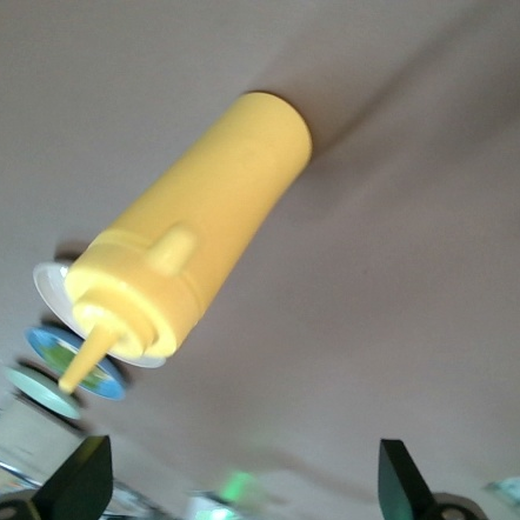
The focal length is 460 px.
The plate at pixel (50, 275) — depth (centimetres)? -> 57.1
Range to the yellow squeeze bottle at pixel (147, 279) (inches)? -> 7.5
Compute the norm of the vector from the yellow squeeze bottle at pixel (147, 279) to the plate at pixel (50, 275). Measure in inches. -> 17.6
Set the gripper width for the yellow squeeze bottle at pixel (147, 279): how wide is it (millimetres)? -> 57
